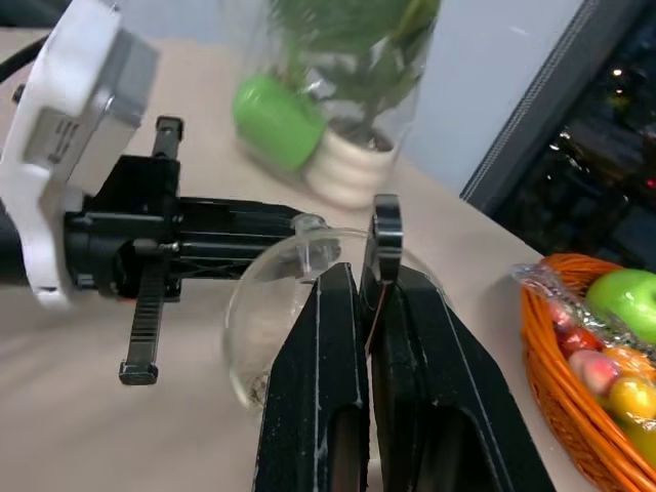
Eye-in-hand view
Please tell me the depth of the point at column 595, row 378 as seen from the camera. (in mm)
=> Maybe 278mm.
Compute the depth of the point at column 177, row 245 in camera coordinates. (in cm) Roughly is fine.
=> That's 17cm.
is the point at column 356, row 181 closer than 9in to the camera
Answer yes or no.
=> no
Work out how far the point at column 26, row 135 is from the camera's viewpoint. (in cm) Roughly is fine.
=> About 12cm from the camera.
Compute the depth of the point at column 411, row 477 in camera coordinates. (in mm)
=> Estimated at 64mm.
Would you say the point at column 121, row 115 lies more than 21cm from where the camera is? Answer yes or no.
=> no
